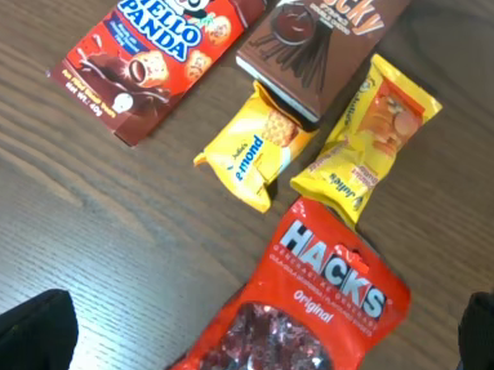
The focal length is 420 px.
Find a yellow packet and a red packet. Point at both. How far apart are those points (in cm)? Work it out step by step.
Yellow packet: at (392, 106), depth ≈ 30.0 cm
Red packet: at (285, 340), depth ≈ 28.0 cm
Difference in the image plane ≈ 17.8 cm
Depth difference = 30.0 − 28.0 = 2.0 cm
Distance = √(difference in the image plane² + depth difference²) = √(17.8² + 2.0²) = 17.9 cm
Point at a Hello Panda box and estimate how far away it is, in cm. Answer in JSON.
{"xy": [128, 72], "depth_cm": 27.3}
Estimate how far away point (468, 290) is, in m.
0.325
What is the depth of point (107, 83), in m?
0.271
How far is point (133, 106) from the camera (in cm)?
27.2
